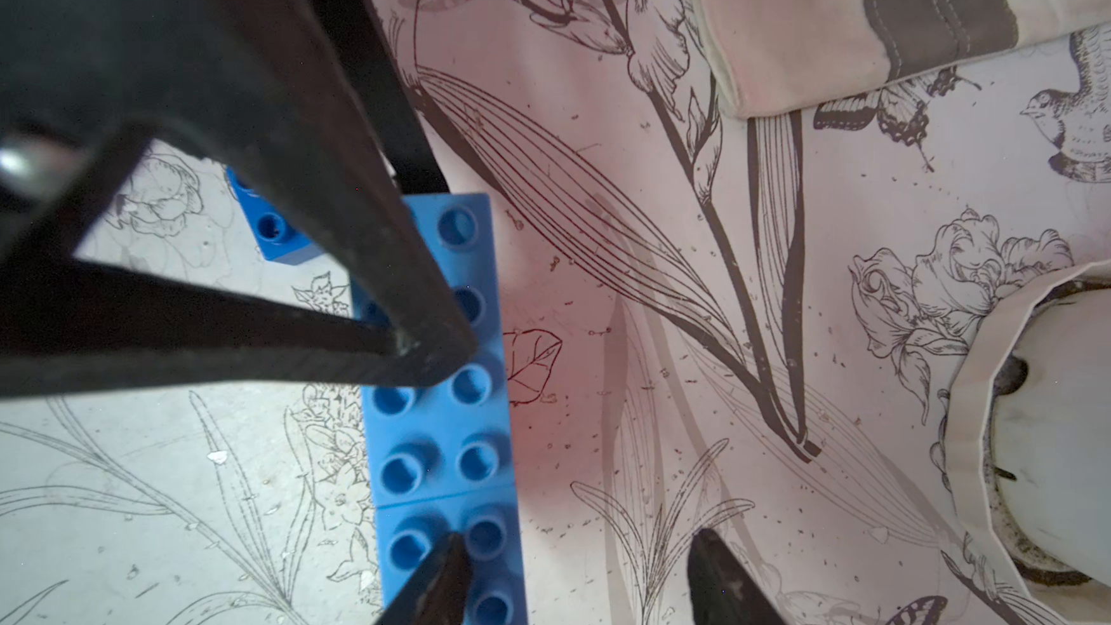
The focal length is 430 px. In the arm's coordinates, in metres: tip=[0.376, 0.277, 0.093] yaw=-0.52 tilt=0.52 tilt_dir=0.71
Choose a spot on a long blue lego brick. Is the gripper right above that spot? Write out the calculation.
Long blue lego brick: at (439, 443)
Where the gripper would land: (543, 449)
Gap right in the image ≈ -0.032 m
Gap up in the image ≈ 0.023 m
Image right, in the arm's axes = (cos(yaw), sin(yaw)) = (cos(-0.52), sin(-0.52)) = (0.868, -0.497)
Image up, in the arm's axes = (-sin(yaw), cos(yaw)) = (0.497, 0.868)
Move = gap right * image right + gap up * image up = -0.032 * (0.868, -0.497) + 0.023 * (0.497, 0.868) = (-0.016, 0.036) m
Goal = tip + move = (0.376, 0.277) + (-0.016, 0.036) = (0.360, 0.313) m
Distance to move = sqrt((-0.016)^2 + 0.036^2) = 0.039 m
Lined up (within 0.02 m)? 0.039 >= 0.02, so no
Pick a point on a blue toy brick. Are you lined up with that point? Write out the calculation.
Blue toy brick: at (286, 248)
Where the gripper would land: (543, 449)
Gap right in the image ≈ -0.090 m
Gap up in the image ≈ 0.072 m
Image right, in the arm's axes = (cos(yaw), sin(yaw)) = (cos(-0.52), sin(-0.52)) = (0.868, -0.497)
Image up, in the arm's axes = (-sin(yaw), cos(yaw)) = (0.497, 0.868)
Move = gap right * image right + gap up * image up = -0.090 * (0.868, -0.497) + 0.072 * (0.497, 0.868) = (-0.042, 0.107) m
Goal = tip + move = (0.376, 0.277) + (-0.042, 0.107) = (0.334, 0.384) m
Distance to move = sqrt((-0.042)^2 + 0.107^2) = 0.115 m
Lined up (within 0.02 m)? 0.115 >= 0.02, so no
